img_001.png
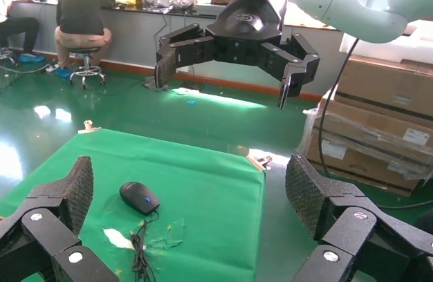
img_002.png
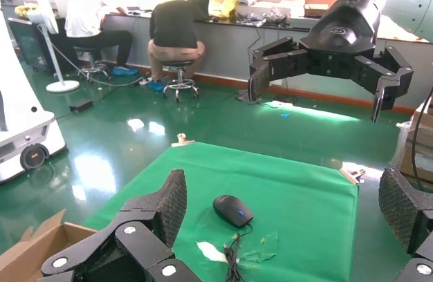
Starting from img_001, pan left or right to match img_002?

left

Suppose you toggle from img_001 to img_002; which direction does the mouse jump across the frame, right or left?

right

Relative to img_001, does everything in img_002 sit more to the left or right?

right

